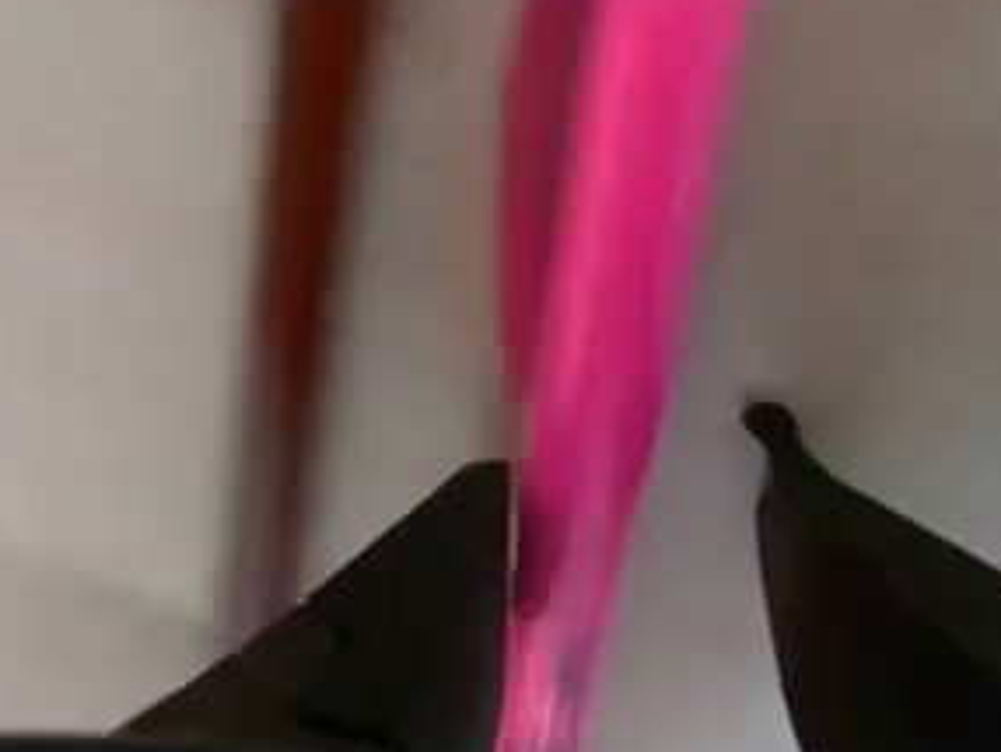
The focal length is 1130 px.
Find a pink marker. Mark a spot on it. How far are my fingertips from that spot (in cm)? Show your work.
Where the fingertips would meet: at (635, 499), depth ≈ 10.9 cm
Pink marker: at (635, 12), depth ≈ 8.4 cm
Ahead = object depth - fingertip depth = 8.4 - 10.9 = -2.5 cm
Right of the fingertips ≈ -0.2 cm
Down from the fingertips ≈ -4.0 cm
Distance = sqrt(ahead^2 + right^2 + down^2) = sqrt((-2.5)^2 + (-0.2)^2 + (-4.0)^2) = 4.7 cm
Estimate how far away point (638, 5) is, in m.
0.08
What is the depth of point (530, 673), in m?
0.11
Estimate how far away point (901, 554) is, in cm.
8.1
